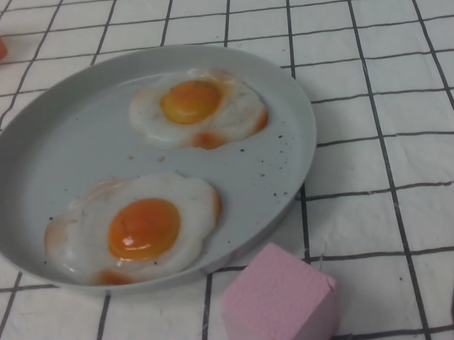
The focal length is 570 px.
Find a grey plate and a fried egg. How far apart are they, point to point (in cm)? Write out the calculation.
Grey plate: pixel (67, 145), depth ≈ 35.0 cm
Fried egg: pixel (126, 236), depth ≈ 27.9 cm
Gap across the image ≈ 7.1 cm
Depth gap = 35.0 - 27.9 = 7.1 cm
Distance = √(gap across the image² + depth gap²) = √(7.1² + 7.1²) = 10.0 cm
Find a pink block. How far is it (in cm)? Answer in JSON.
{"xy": [279, 299], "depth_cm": 21.2}
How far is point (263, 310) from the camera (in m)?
0.21
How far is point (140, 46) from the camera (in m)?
0.43
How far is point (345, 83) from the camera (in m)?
0.37
